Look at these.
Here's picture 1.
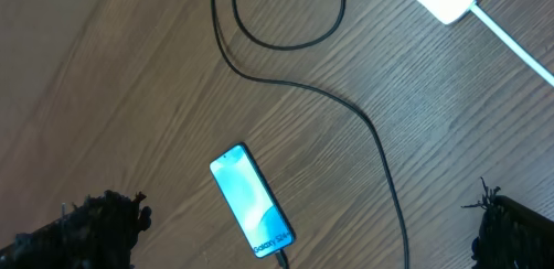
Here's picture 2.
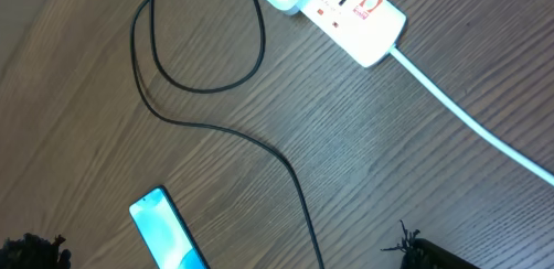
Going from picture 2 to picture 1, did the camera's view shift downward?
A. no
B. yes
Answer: B
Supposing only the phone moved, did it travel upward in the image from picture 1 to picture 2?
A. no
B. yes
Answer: A
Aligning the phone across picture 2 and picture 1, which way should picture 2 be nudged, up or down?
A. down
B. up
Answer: B
